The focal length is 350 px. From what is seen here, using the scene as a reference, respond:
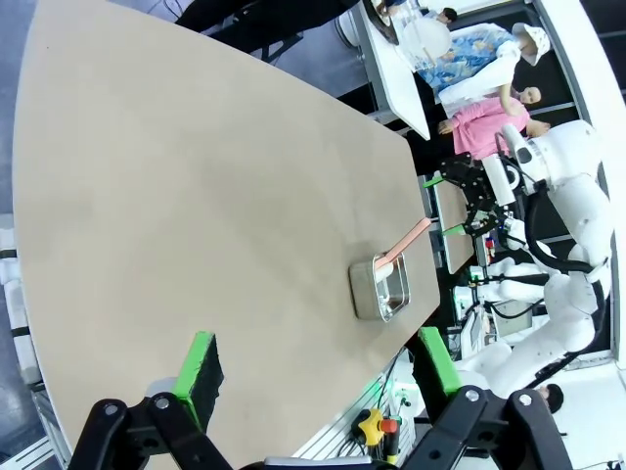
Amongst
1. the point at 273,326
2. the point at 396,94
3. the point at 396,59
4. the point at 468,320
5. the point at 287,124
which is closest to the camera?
the point at 273,326

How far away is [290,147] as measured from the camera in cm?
56.0

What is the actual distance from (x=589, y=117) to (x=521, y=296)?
283.4cm

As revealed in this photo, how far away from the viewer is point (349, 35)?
3704 millimetres

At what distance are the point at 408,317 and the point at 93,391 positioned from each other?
2.554 feet

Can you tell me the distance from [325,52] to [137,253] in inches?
127.38

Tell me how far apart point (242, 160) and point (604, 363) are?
489.7cm

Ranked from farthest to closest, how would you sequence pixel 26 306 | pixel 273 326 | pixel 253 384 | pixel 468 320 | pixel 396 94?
pixel 468 320 > pixel 396 94 > pixel 273 326 > pixel 253 384 > pixel 26 306

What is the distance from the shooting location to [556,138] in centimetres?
47.7

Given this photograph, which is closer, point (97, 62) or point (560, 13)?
point (97, 62)

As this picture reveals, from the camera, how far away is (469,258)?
2519 mm

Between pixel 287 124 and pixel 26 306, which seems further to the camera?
pixel 287 124

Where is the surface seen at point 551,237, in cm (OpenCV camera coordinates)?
(288.8, -3.5, 362.3)

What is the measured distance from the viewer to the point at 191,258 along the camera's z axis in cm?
36.2

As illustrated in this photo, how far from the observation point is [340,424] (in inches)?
31.27

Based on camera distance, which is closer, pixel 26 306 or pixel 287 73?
pixel 26 306

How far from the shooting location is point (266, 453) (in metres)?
0.389

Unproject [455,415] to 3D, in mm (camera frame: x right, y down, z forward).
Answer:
(41, 50, 87)

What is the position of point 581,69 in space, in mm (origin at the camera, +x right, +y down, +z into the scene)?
(3167, -2014, 2951)

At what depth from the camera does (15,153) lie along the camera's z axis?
0.212 m

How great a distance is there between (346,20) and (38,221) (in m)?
4.304

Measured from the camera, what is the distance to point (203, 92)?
41.3 centimetres

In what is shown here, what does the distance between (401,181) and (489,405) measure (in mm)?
984
